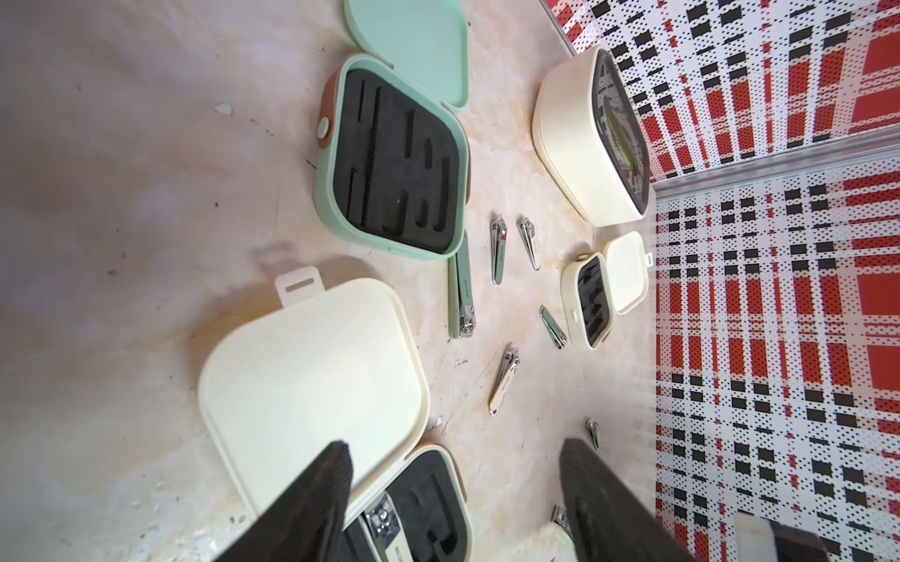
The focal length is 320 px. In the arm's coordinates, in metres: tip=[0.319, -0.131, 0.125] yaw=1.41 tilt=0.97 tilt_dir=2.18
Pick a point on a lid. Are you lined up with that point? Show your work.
Lid: pixel (314, 377)
Going straight down, the gripper lands at: (305, 399)
Gap right in the picture ≈ 0.003 m
Gap up in the picture ≈ 0.010 m
Picture right, in the arm's axes = (cos(yaw), sin(yaw)) = (cos(1.41), sin(1.41)) = (0.160, 0.987)
Picture up, in the arm's axes = (-sin(yaw), cos(yaw)) = (-0.987, 0.160)
Move = gap right × picture right + gap up × picture up = 0.003 × (0.160, 0.987) + 0.010 × (-0.987, 0.160) = (-0.009, 0.005) m
New position = tip + move = (0.319, -0.131) + (-0.009, 0.005) = (0.310, -0.126) m
Distance to move = √((-0.009)² + 0.005²) = 0.010 m
Lined up (within 0.02 m)? 0.010 < 0.02, so yes
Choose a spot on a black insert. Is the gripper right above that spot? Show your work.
Black insert: pixel (398, 151)
Going straight down, the gripper lands at: (305, 399)
Gap right in the picture ≈ 0.047 m
Gap up in the picture ≈ 0.147 m
Picture right, in the arm's axes = (cos(yaw), sin(yaw)) = (cos(1.41), sin(1.41)) = (0.160, 0.987)
Picture up, in the arm's axes = (-sin(yaw), cos(yaw)) = (-0.987, 0.160)
Move = gap right × picture right + gap up × picture up = 0.047 × (0.160, 0.987) + 0.147 × (-0.987, 0.160) = (-0.138, 0.070) m
New position = tip + move = (0.319, -0.131) + (-0.138, 0.070) = (0.181, -0.061) m
Distance to move = √((-0.138)² + 0.070²) = 0.155 m
Lined up (within 0.02 m)? 0.155 ≥ 0.02, so no
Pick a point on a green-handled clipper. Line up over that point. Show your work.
Green-handled clipper: pixel (461, 307)
Going straight down, the gripper lands at: (305, 399)
Gap right in the picture ≈ 0.110 m
Gap up in the picture ≈ 0.050 m
Picture right, in the arm's axes = (cos(yaw), sin(yaw)) = (cos(1.41), sin(1.41)) = (0.160, 0.987)
Picture up, in the arm's axes = (-sin(yaw), cos(yaw)) = (-0.987, 0.160)
Move = gap right × picture right + gap up × picture up = 0.110 × (0.160, 0.987) + 0.050 × (-0.987, 0.160) = (-0.032, 0.117) m
New position = tip + move = (0.319, -0.131) + (-0.032, 0.117) = (0.287, -0.014) m
Distance to move = √((-0.032)² + 0.117²) = 0.121 m
Lined up before the move (within 0.02 m)? 0.121 ≥ 0.02, so no
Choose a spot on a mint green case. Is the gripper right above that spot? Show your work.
Mint green case: pixel (414, 33)
Going straight down, the gripper lands at: (305, 399)
Gap right in the picture ≈ 0.055 m
Gap up in the picture ≈ 0.235 m
Picture right, in the arm's axes = (cos(yaw), sin(yaw)) = (cos(1.41), sin(1.41)) = (0.160, 0.987)
Picture up, in the arm's axes = (-sin(yaw), cos(yaw)) = (-0.987, 0.160)
Move = gap right × picture right + gap up × picture up = 0.055 × (0.160, 0.987) + 0.235 × (-0.987, 0.160) = (-0.223, 0.092) m
New position = tip + move = (0.319, -0.131) + (-0.223, 0.092) = (0.096, -0.039) m
Distance to move = √((-0.223)² + 0.092²) = 0.241 m
Lined up (within 0.02 m)? 0.241 ≥ 0.02, so no
